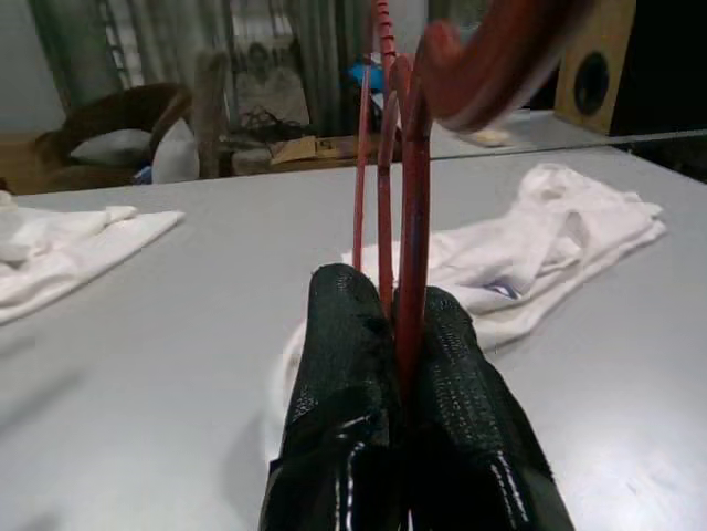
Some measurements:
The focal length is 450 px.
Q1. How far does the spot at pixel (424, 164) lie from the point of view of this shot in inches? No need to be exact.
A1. Maybe 3 in.

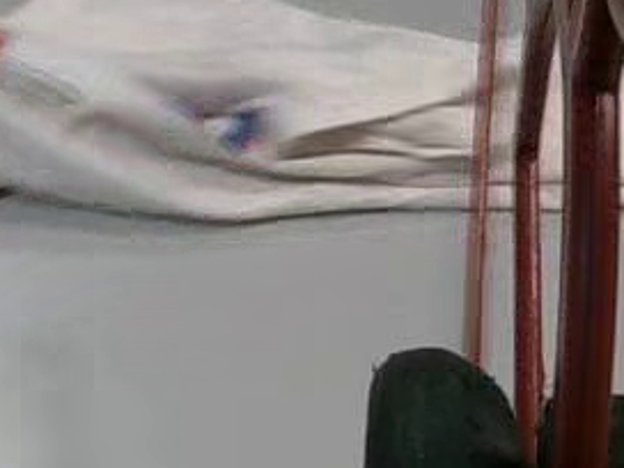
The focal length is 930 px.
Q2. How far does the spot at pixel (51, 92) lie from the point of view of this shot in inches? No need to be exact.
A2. Maybe 14 in.

